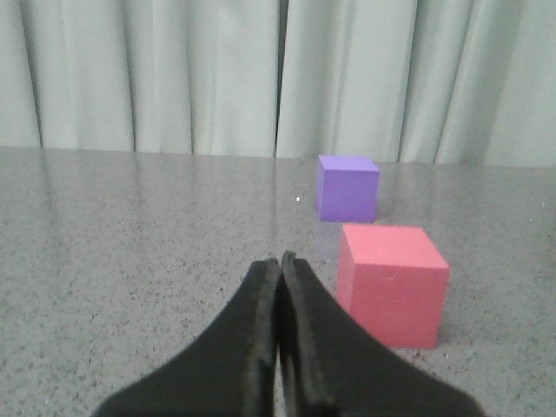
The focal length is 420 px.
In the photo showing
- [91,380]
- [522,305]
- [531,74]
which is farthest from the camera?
[531,74]

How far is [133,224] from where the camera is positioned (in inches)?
17.64

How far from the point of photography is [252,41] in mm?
666

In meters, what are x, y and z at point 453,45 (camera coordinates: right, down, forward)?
(0.277, -0.227, 0.680)

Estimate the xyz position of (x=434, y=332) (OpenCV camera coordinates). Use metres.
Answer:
(0.101, 0.092, 0.277)

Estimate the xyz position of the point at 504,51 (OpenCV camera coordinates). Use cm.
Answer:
(36.4, -22.2, 69.3)

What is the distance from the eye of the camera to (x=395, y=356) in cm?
7.2

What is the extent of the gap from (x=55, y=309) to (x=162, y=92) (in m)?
0.450

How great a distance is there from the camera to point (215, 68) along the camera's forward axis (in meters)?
0.684

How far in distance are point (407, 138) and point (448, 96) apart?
9.2 cm

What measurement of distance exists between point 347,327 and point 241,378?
2.6cm

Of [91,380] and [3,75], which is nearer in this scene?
[91,380]

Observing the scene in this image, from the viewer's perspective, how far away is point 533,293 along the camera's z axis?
0.352 metres

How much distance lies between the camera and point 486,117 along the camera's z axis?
729 mm

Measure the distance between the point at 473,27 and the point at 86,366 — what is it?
69.1 cm

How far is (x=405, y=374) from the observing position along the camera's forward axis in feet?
0.217

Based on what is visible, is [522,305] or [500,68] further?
[500,68]

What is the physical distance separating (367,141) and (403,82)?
0.356 ft

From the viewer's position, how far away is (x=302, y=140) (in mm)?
727

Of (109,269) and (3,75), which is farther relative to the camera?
(3,75)

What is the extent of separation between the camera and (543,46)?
0.689 metres

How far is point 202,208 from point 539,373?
35.4cm

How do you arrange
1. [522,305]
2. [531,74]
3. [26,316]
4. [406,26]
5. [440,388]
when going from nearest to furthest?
[440,388]
[26,316]
[522,305]
[406,26]
[531,74]
